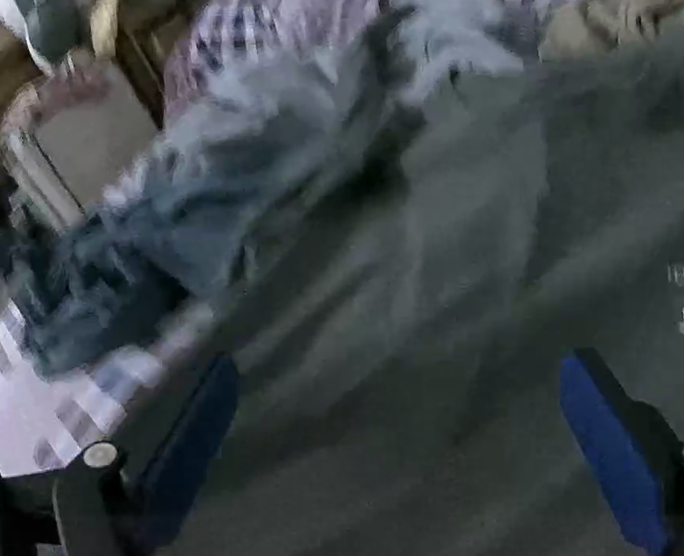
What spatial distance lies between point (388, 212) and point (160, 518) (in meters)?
0.253

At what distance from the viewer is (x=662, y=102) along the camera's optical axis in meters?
0.215

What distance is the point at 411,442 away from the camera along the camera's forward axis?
7.49 inches

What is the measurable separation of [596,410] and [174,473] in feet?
0.272

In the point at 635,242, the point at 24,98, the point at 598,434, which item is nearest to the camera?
the point at 598,434

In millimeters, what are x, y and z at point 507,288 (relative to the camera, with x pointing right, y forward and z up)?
(76, 213, -6)

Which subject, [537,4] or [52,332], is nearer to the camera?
[52,332]

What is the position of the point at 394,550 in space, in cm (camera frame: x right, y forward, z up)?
(1.6, 15.8, -10.1)

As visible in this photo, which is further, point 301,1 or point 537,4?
point 301,1

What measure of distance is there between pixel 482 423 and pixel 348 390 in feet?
0.216

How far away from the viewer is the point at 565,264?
20.3 cm

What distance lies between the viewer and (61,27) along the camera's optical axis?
1232 mm

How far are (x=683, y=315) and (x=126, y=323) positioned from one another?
39.4cm

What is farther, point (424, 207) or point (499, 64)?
point (499, 64)

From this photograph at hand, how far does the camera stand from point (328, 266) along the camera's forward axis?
302mm

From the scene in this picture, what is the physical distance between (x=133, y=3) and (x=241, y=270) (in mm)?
1348

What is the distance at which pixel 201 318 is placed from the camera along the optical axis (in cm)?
37.4

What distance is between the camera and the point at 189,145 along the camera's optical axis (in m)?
0.586

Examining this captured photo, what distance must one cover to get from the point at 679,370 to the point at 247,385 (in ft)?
0.704

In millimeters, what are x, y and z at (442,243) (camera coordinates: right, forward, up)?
(54, 256, 18)

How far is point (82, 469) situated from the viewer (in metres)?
0.071

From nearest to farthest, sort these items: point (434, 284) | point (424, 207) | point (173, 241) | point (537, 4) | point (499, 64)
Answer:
point (434, 284)
point (424, 207)
point (499, 64)
point (173, 241)
point (537, 4)

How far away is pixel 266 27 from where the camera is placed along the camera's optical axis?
31.69 inches
